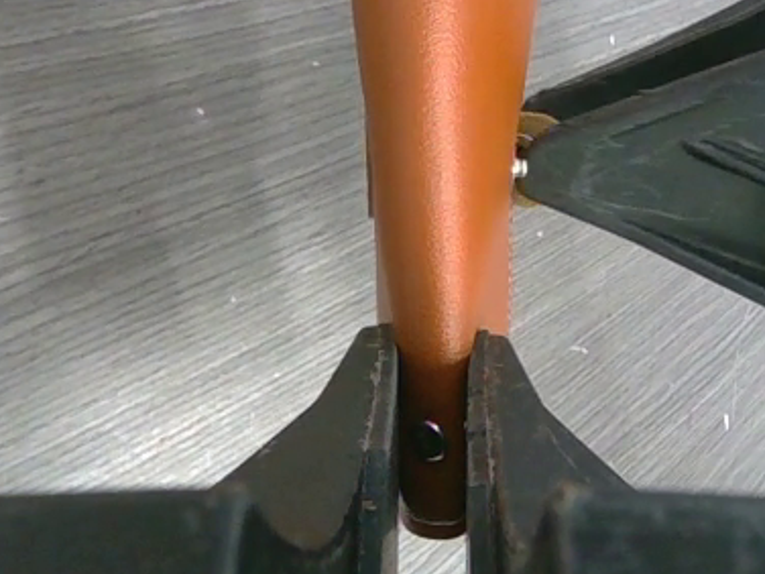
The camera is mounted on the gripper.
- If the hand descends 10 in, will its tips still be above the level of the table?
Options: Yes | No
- No
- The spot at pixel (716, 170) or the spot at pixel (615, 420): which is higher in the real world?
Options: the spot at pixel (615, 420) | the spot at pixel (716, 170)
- the spot at pixel (716, 170)
